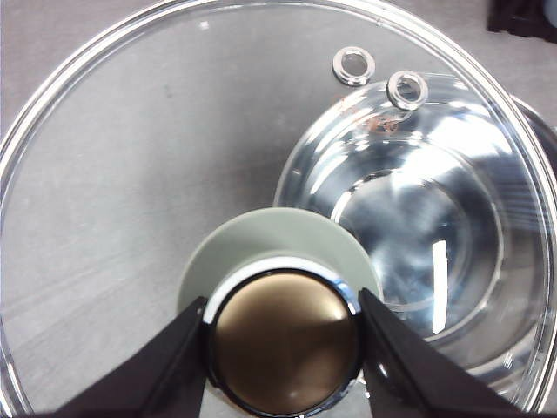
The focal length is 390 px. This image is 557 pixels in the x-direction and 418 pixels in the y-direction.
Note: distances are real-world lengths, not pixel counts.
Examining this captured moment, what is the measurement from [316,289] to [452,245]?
349mm

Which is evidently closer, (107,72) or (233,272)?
(233,272)

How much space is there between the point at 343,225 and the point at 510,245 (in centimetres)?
16.4

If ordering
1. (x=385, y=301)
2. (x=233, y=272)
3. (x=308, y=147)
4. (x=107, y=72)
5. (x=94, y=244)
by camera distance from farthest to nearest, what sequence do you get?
(x=107, y=72), (x=94, y=244), (x=385, y=301), (x=308, y=147), (x=233, y=272)

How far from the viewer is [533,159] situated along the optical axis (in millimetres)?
173

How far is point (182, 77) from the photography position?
1.500ft

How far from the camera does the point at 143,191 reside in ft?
1.434

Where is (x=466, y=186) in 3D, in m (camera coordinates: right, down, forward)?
(0.176, -0.022, 0.396)

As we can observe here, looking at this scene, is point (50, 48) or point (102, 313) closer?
point (102, 313)

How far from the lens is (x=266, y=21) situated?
18.43 inches

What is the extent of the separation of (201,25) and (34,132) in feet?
1.174

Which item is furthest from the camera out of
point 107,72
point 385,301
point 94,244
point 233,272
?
point 107,72

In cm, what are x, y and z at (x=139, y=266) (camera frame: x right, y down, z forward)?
(-16.1, 6.3, 42.5)

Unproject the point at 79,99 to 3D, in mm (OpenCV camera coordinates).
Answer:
(-240, -124, 454)

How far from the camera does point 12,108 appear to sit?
0.453 metres

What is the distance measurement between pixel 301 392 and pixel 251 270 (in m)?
0.033

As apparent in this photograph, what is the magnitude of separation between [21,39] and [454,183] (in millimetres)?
519

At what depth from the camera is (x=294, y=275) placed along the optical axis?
10.2 cm

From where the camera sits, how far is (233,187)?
0.438 m

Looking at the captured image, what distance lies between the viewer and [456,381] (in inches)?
3.01

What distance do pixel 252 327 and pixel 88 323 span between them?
384 millimetres

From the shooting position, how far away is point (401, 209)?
415 millimetres
